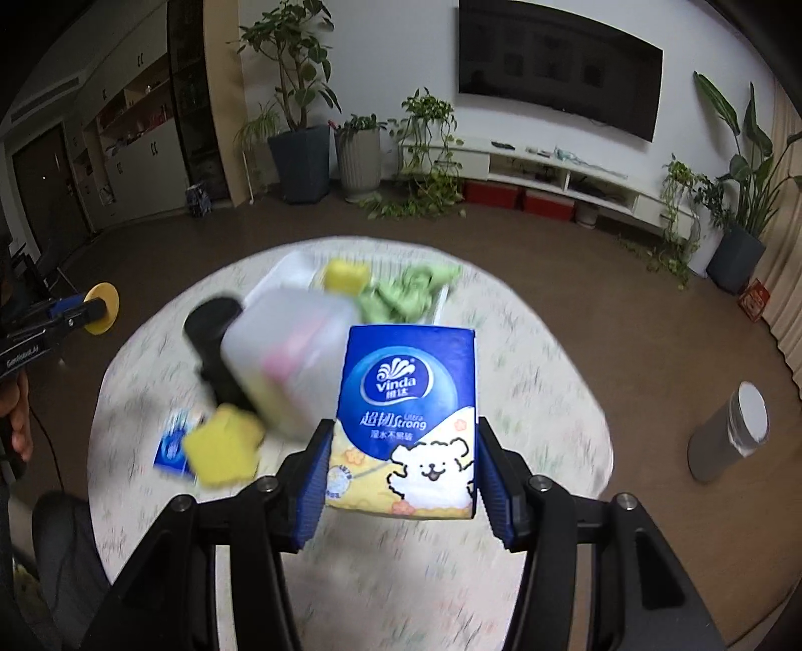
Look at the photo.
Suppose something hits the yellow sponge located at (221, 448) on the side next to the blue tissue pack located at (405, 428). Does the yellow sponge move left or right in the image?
left
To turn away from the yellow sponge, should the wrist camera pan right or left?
right
